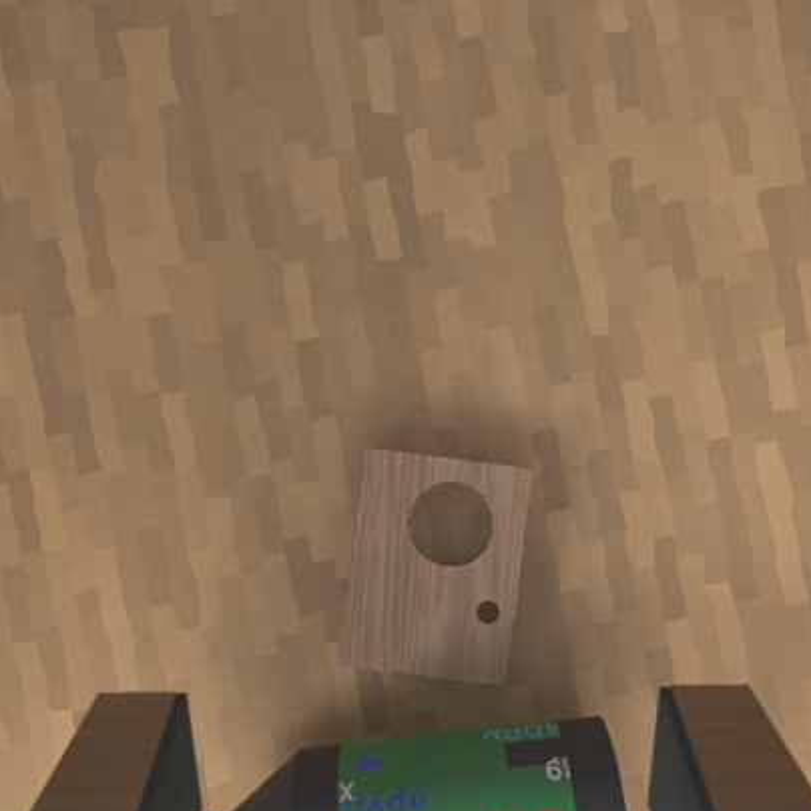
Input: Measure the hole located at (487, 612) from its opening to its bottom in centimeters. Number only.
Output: 1.0
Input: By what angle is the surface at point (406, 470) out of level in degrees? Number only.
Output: 0
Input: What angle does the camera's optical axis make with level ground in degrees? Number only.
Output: 85
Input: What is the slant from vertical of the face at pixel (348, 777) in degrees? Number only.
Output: 33
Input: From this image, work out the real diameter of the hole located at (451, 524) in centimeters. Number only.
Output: 3.0
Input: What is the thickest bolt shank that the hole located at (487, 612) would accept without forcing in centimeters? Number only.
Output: 0.8
